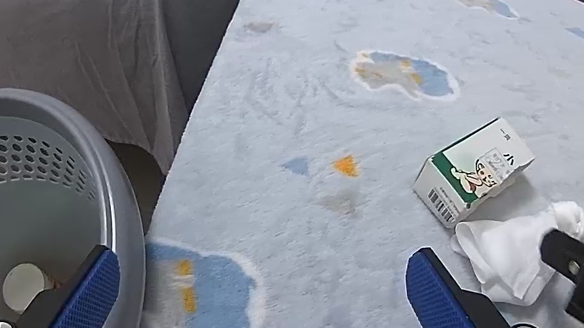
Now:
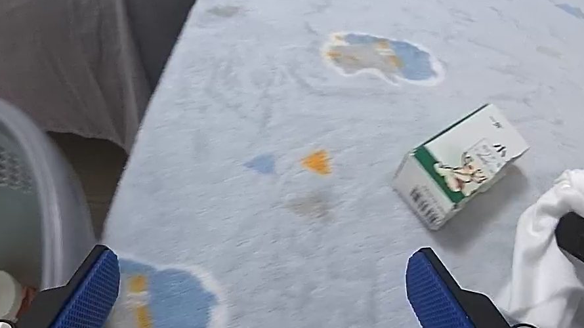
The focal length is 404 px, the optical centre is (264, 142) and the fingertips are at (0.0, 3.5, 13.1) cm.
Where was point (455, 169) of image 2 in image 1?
[469, 174]
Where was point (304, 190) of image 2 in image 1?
[334, 189]
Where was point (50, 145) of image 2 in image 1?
[100, 141]
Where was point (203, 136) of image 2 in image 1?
[243, 139]
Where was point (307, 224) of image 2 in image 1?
[337, 219]
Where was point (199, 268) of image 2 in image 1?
[239, 255]
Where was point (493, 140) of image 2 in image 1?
[502, 150]
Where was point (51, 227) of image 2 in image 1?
[106, 214]
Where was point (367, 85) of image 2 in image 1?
[391, 99]
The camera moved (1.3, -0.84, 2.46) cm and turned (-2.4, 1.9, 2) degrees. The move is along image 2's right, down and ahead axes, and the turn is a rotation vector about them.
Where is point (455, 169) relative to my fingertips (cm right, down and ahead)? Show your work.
In image 1: (469, 174)
Lens distortion: noticeable, but triangulation still works here
With the camera's turn undone = (469, 174) rotated by (2.4, -1.9, -2) degrees = (453, 150)
Shift in y = 150 - 169 = -19 px
Pixels from centre = 150 - 142 = 8 px
Depth = (focal length · move down - pixels from centre · move ahead) / shift = (404 · (-0.84) - 8 · 2.46) / (-19) = (-339.36 - 19.68) / (-19) = -359.04 / (-19) = 18.9 cm
Right of the camera ≈ 9.8 cm
Down from the camera ≈ 1.4 cm
From the fingertips = (right, down, depth) - fingertips = (9.8, 1.4, 18.9) - (0.0, 3.5, 13.1) = (9.8, -2.1, 5.8) cm
Is that point where the fingertips would close? no
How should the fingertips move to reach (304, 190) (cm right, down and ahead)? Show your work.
In image 1: (334, 189)
Lens distortion: small
With the camera's turn undone = (334, 189) rotated by (2.4, -1.9, -2) degrees = (321, 170)
Shift in y = 170 - 190 = -20 px
Pixels from centre = 170 - 142 = 28 px
Depth = (focal length · move down - pixels from centre · move ahead) / shift = (404 · (-0.84) - 28 · 2.46) / (-20) = (-339.36 - 68.88) / (-20) = -408.24 / (-20) = 20.4 cm
Right of the camera = (x - centre x) · depth / focal length = (304 - 264) · 20.4 / 404 = 2.0 cm
Down from the camera = (y - centre y) · depth / focal length = (190 - 142) · 20.4 / 404 = 2.4 cm
From the fingertips = (right, down, depth) - fingertips = (2.0, 2.4, 20.4) - (0.0, 3.5, 13.1) = (2.0, -1.1, 7.3) cm
Is that point where the fingertips would close? no
